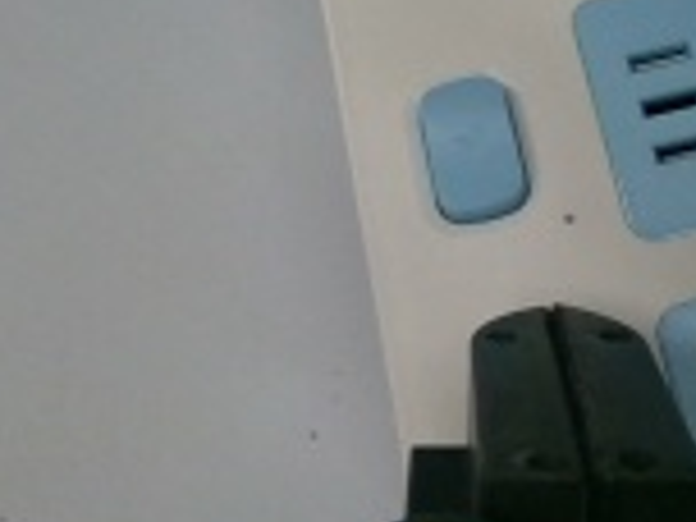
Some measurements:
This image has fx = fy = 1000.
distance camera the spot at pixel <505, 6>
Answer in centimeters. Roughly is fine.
It's 13 cm away.

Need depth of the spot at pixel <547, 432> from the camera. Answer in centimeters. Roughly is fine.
It's 8 cm away.

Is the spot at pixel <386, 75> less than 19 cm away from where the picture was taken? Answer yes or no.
yes

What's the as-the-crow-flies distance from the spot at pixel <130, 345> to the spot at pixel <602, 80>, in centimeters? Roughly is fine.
About 8 cm.

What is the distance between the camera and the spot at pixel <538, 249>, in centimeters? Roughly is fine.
That's 12 cm.

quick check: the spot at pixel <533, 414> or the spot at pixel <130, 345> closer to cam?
Should be the spot at pixel <533, 414>.

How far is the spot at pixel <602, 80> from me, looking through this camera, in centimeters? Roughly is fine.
I'd say 12 cm.

